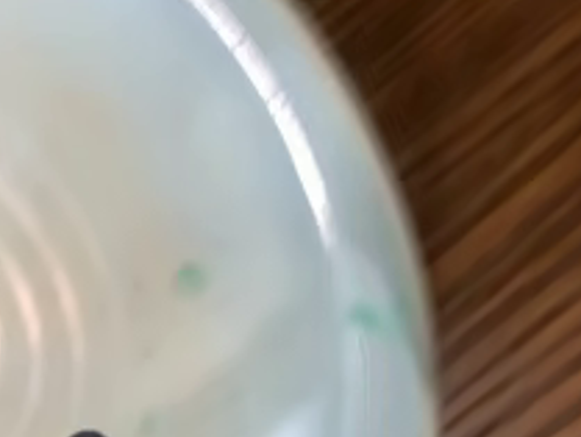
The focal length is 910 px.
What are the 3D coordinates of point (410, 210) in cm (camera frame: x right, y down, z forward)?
(1.7, -0.1, 12.8)

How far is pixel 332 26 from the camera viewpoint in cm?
12.1

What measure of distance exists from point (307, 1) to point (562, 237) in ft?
0.158

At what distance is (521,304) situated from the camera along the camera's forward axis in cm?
12.9

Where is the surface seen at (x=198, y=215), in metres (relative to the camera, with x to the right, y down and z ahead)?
(-0.012, -0.001, 0.123)

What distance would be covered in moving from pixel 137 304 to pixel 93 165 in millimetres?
21

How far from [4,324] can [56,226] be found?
0.017 metres

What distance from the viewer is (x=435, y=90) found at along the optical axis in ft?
0.397

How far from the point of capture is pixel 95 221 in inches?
4.90

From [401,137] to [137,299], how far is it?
0.043m

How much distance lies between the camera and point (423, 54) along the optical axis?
0.393 ft

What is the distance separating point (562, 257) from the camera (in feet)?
0.411

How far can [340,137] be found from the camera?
116 mm

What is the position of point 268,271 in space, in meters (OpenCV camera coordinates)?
(-0.003, 0.007, 0.124)

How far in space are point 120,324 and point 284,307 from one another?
0.077ft

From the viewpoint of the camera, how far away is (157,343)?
0.130 metres

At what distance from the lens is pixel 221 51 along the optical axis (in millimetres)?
115
